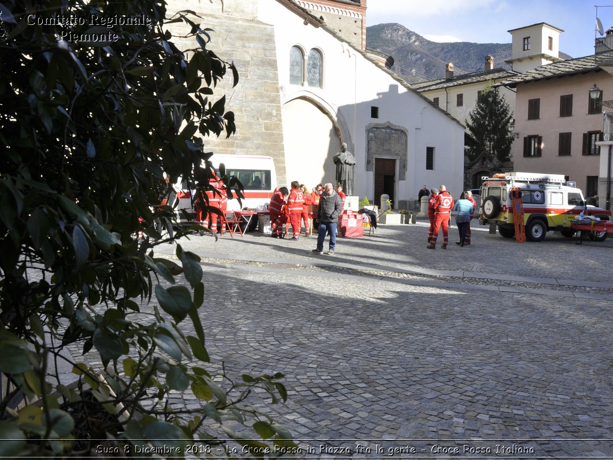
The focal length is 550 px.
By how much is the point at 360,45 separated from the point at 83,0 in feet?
149

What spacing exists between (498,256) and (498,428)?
12059 mm

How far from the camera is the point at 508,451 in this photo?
3731 millimetres

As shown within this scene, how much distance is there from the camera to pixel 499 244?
1890 cm

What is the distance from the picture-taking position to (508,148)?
162 feet

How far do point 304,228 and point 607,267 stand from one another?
1138 centimetres

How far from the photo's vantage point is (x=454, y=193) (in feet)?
126

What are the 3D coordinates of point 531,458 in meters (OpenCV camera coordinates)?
(1.51, 1.53, 3.65)

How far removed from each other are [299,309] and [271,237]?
1055 cm

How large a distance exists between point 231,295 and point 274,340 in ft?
8.69

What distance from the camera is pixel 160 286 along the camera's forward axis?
4.41 feet

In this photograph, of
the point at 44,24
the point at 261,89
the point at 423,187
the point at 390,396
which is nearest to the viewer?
the point at 44,24

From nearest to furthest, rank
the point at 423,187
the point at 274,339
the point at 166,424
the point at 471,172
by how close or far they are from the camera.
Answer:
the point at 166,424, the point at 274,339, the point at 423,187, the point at 471,172

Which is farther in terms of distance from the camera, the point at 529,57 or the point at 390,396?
the point at 529,57

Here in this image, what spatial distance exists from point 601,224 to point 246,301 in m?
15.6

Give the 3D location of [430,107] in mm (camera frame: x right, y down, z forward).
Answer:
(8364, -8303, 36768)

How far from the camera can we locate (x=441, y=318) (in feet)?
25.4

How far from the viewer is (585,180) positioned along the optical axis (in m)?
36.2

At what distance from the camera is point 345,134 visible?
34.3 meters

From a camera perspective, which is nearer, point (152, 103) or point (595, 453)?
point (152, 103)

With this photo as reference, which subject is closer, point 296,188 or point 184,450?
point 184,450

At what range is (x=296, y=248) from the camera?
1576cm

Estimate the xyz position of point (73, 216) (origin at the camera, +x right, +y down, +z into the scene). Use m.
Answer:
(-0.56, -0.03, 1.32)
